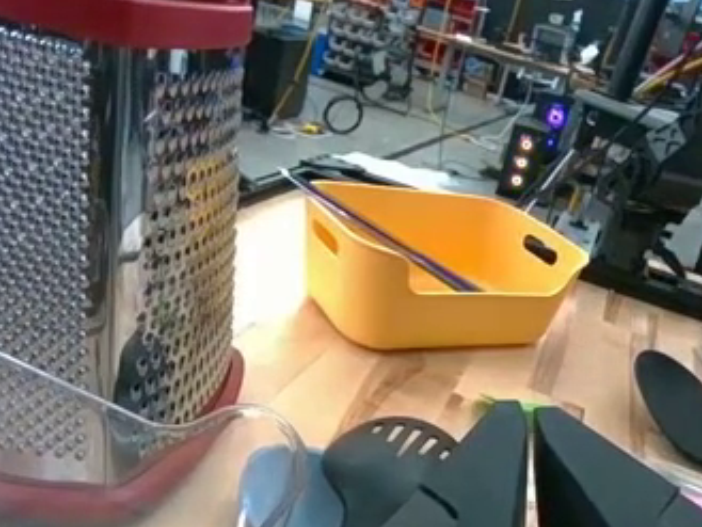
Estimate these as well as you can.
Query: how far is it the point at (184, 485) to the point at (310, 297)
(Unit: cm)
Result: I'd say 25.8 cm.
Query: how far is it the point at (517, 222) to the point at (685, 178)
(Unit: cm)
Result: I'd say 18.2 cm.
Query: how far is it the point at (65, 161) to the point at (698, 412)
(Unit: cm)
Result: I'd say 43.5 cm.
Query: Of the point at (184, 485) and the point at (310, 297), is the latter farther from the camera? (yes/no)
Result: yes
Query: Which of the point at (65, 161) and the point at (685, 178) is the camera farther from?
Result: The point at (685, 178) is the farther one.
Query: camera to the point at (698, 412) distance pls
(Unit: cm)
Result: It's about 47.0 cm away.
